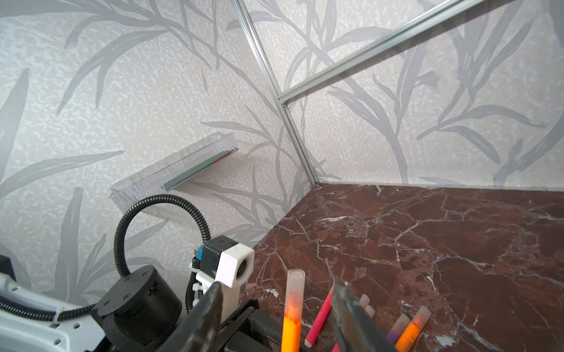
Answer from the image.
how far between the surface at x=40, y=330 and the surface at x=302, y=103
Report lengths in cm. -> 81.0
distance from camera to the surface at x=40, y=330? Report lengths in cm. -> 23.2
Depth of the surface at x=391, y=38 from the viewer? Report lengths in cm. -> 46.9
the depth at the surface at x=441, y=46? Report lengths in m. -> 0.434
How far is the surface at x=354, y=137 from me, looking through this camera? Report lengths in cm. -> 70.4
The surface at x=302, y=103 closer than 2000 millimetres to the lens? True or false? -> true
